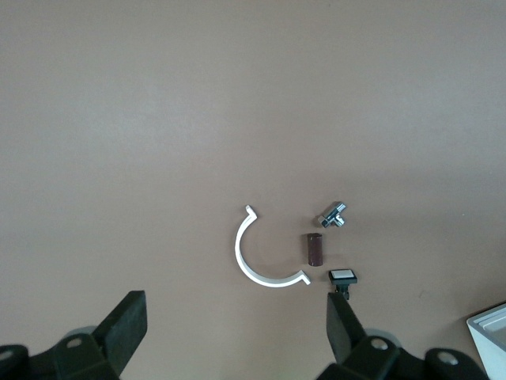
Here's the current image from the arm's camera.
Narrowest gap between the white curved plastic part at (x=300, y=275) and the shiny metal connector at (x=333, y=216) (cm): 9.4
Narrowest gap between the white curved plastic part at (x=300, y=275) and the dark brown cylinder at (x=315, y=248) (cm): 2.0
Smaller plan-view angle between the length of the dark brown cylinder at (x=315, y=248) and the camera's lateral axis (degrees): 88
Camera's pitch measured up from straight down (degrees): 8
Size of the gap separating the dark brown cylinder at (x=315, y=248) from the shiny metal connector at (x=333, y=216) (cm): 1.7
